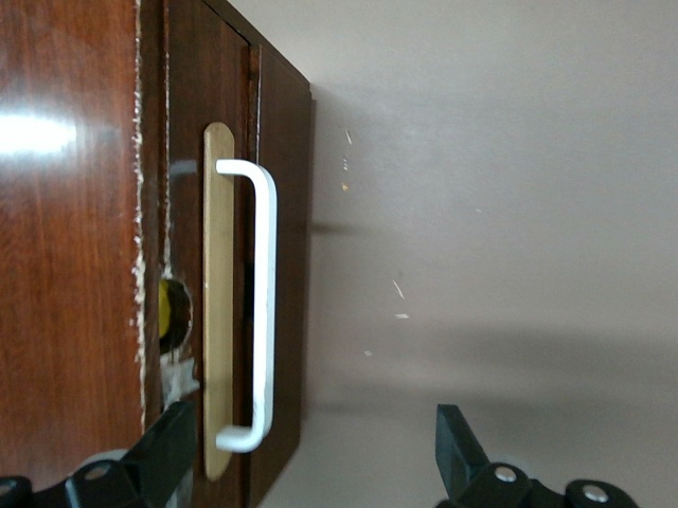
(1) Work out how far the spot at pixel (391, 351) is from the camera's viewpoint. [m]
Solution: The spot at pixel (391, 351) sits 0.370 m from the camera.
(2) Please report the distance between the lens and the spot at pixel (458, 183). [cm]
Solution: In this image, the depth of the spot at pixel (458, 183) is roughly 34.3 cm.
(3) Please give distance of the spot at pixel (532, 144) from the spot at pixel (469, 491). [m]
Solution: Straight-line distance, the spot at pixel (532, 144) to the spot at pixel (469, 491): 0.298 m.
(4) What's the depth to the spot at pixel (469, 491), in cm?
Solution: Looking through the camera, the spot at pixel (469, 491) is about 9.7 cm away.
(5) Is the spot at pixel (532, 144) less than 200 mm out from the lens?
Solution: No.
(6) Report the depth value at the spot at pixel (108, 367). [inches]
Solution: In camera coordinates, the spot at pixel (108, 367) has a depth of 7.4 in.
